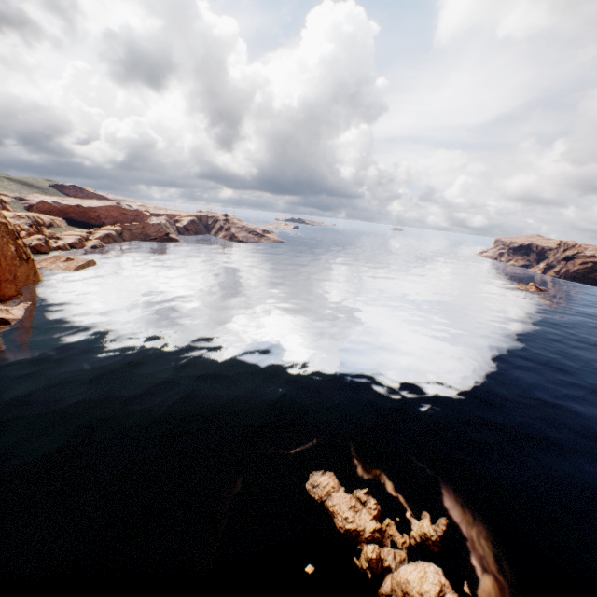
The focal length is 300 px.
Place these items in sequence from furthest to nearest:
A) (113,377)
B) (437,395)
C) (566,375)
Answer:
(566,375), (437,395), (113,377)

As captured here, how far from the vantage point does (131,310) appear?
5056cm

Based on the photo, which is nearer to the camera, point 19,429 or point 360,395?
point 19,429

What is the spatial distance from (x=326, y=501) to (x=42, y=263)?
83164 mm

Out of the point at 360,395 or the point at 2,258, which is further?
the point at 2,258

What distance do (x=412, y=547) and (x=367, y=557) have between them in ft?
12.5

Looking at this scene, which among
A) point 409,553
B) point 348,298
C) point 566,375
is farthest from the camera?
point 348,298

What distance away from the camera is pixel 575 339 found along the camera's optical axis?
58.2 m

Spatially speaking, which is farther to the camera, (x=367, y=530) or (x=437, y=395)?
(x=437, y=395)

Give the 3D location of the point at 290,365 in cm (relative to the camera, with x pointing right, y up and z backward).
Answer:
(-102, -862, -3856)

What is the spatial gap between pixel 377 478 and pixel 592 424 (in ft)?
90.7

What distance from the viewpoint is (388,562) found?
1727 cm

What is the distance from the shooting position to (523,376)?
41.8m

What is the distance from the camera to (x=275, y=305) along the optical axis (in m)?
59.8

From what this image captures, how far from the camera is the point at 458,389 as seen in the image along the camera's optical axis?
36938 millimetres

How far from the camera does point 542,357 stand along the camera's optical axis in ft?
158

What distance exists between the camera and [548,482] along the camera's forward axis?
2475cm

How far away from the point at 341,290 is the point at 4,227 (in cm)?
6564

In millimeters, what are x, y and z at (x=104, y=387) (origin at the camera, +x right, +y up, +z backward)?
(-20056, -9186, -30781)

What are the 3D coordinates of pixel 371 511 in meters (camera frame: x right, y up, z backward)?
(4.93, -14.35, -20.09)

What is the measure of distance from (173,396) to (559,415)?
139ft

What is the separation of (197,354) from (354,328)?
26.6 m

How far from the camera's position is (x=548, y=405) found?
35531 mm
